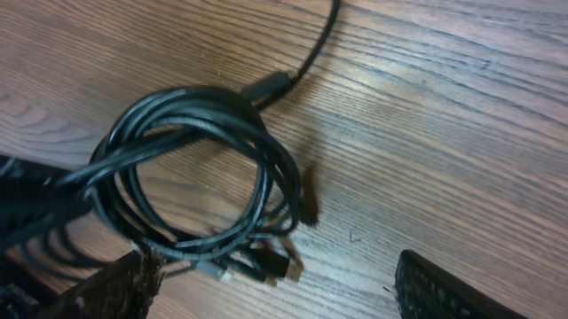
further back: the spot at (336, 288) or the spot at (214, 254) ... The spot at (336, 288).
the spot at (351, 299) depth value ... 8.1 inches.
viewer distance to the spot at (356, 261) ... 7.9 inches.
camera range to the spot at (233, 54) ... 8.2 inches.
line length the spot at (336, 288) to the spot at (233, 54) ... 7.3 inches.
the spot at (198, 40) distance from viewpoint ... 8.6 inches.
